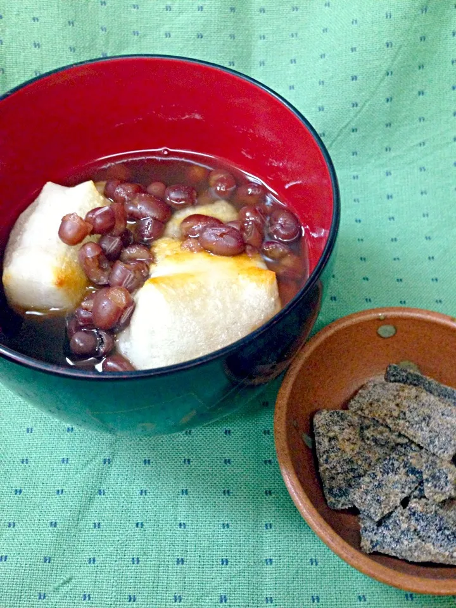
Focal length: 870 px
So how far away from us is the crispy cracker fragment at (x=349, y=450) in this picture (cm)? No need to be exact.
That's 26 centimeters.
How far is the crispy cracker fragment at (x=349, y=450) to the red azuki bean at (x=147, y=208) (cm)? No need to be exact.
About 10 centimeters, straight-line.
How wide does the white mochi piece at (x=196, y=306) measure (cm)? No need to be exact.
Approximately 5 centimeters.
